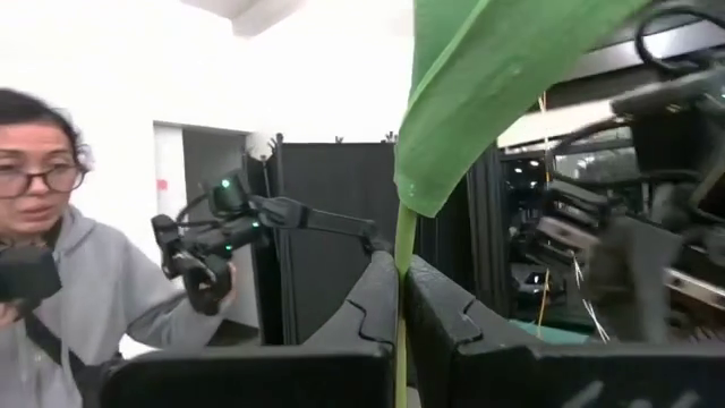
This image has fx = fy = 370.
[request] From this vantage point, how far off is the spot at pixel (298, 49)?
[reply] about 306.3 centimeters
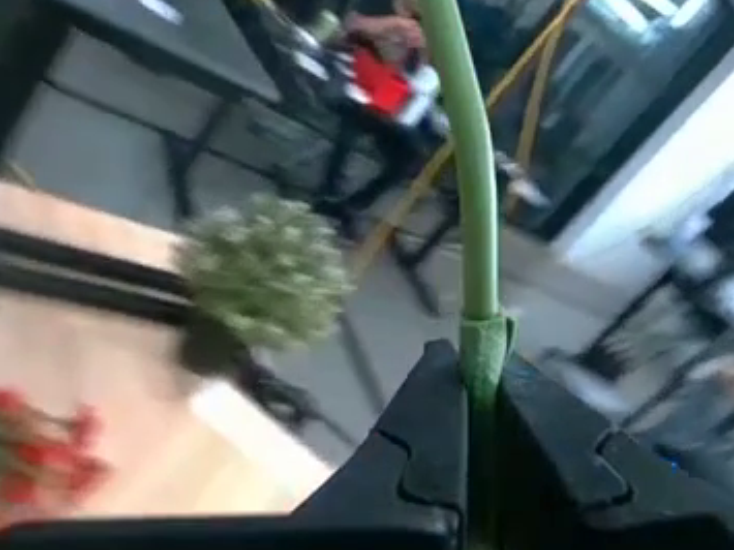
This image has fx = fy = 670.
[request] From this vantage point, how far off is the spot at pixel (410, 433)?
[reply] about 7.3 centimeters
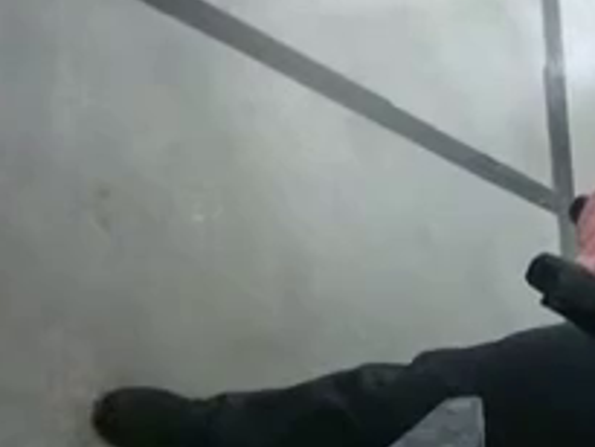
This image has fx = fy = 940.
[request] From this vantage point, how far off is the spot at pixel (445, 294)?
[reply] about 187.9 centimeters
